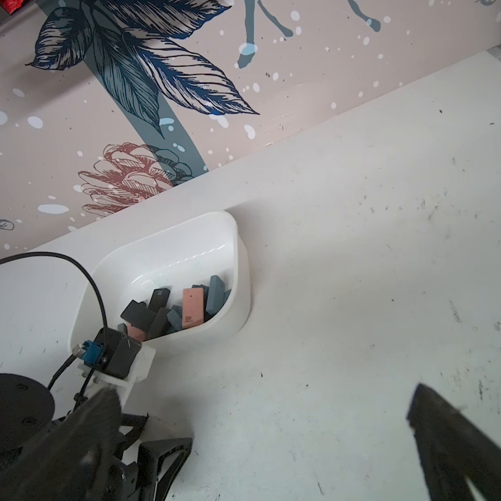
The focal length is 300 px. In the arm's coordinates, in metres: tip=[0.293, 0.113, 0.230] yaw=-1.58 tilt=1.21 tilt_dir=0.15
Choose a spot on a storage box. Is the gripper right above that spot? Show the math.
Storage box: at (236, 263)
Going straight down, the gripper lands at: (363, 469)
Offset right in the picture ~ -0.097 m
Offset up in the picture ~ 0.175 m
Picture right, in the arm's axes = (cos(yaw), sin(yaw)) = (cos(-1.58), sin(-1.58)) = (-0.009, -1.000)
Picture up, in the arm's axes = (-sin(yaw), cos(yaw)) = (1.000, -0.009)
Move = offset right * picture right + offset up * picture up = -0.097 * (-0.009, -1.000) + 0.175 * (1.000, -0.009) = (0.176, 0.095) m
New position = tip + move = (0.293, 0.113) + (0.176, 0.095) = (0.469, 0.208) m
Length of the move = sqrt(0.176**2 + 0.095**2) = 0.200 m
Lined up (within 0.02 m)? 0.200 >= 0.02, so no
